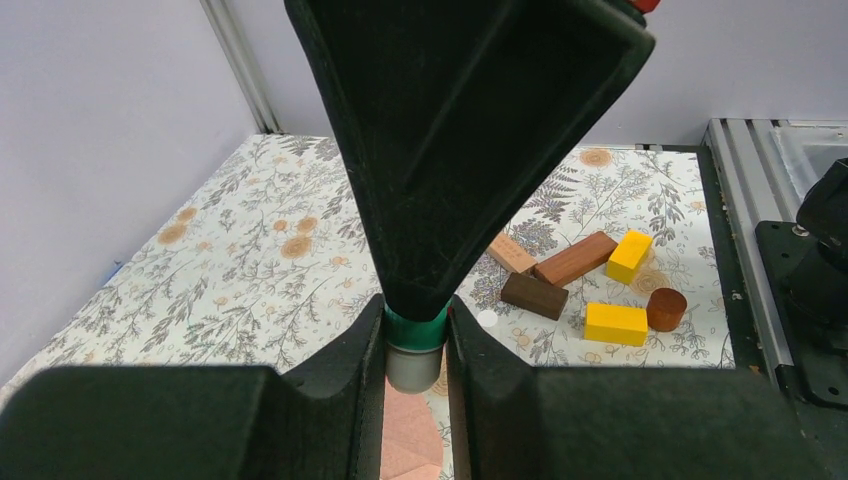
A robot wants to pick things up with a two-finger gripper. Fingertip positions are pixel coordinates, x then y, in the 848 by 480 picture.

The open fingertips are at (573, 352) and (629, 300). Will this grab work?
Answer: Yes

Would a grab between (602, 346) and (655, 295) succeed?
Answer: No

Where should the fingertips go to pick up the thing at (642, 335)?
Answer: [[608, 362], [613, 297]]

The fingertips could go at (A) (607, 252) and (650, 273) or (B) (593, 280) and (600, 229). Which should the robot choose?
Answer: A

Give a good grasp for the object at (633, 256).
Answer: [[606, 252], [652, 271]]

